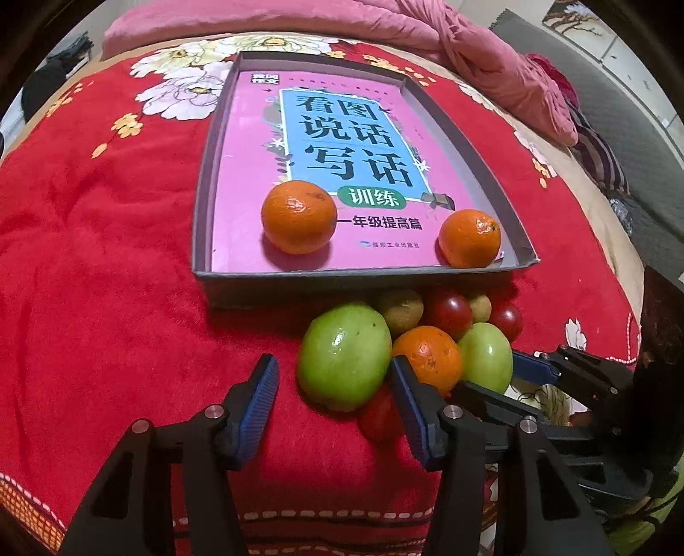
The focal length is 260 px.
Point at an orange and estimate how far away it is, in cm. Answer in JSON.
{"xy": [298, 211], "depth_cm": 11.8}
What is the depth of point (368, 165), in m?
0.189
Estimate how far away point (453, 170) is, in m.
0.228
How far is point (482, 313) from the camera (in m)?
0.154
